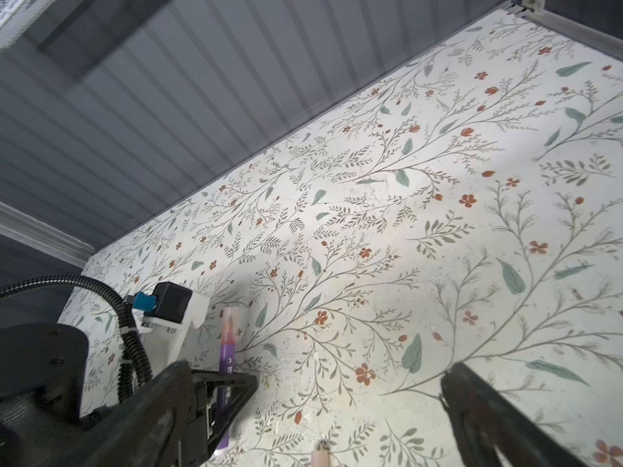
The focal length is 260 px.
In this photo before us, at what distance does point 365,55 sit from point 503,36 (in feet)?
0.739

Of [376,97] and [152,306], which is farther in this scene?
[376,97]

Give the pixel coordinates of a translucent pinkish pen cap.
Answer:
(227,319)

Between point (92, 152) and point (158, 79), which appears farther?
point (92, 152)

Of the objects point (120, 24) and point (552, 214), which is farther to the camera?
point (120, 24)

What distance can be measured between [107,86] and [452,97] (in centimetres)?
61.1

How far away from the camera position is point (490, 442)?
0.246 feet

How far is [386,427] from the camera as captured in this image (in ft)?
0.738

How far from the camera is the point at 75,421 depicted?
16.4 centimetres

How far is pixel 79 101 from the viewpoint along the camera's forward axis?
51.5 cm

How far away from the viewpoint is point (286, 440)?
10.26 inches

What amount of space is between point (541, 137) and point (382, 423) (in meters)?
0.325

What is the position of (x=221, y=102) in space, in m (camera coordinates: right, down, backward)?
(-0.185, -0.255, -0.542)

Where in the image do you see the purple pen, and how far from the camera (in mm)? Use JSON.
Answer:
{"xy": [227, 351], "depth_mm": 288}

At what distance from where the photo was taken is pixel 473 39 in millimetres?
420

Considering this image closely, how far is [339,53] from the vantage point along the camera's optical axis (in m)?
0.496

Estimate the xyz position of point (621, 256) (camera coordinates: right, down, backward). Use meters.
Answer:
(0.247, 0.017, -0.202)

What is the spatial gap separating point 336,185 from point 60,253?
82.5 centimetres

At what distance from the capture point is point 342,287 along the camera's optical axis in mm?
314
